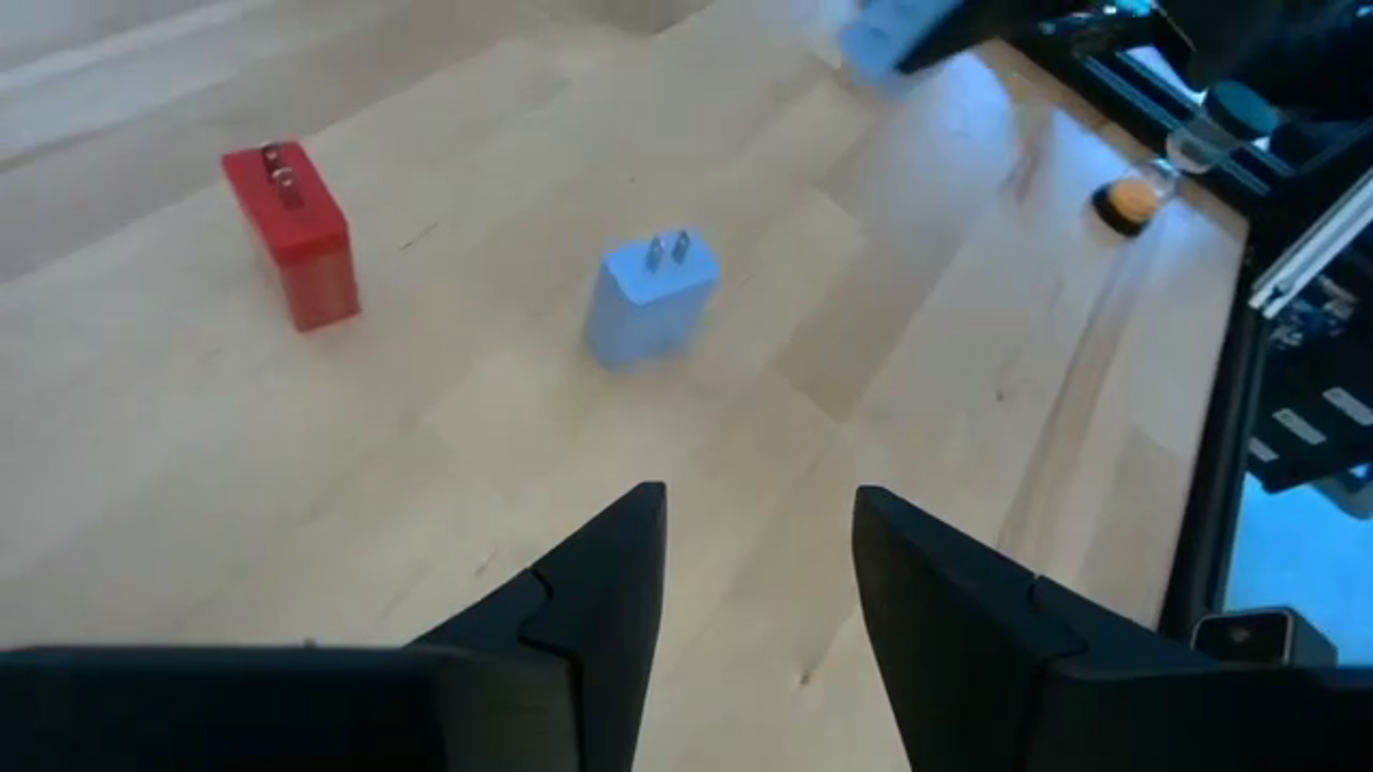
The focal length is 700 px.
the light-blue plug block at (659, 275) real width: 5.9cm.
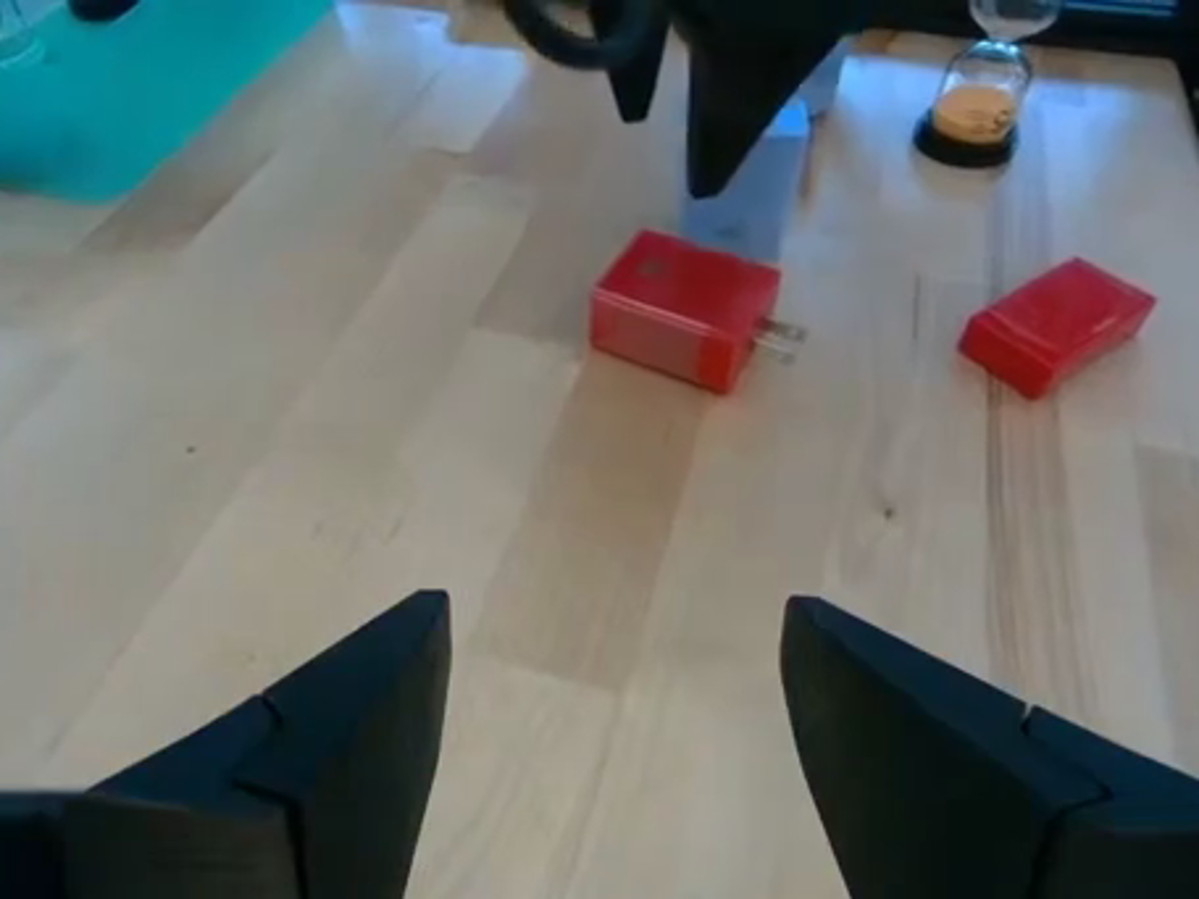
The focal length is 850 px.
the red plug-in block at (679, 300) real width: 5.6cm.
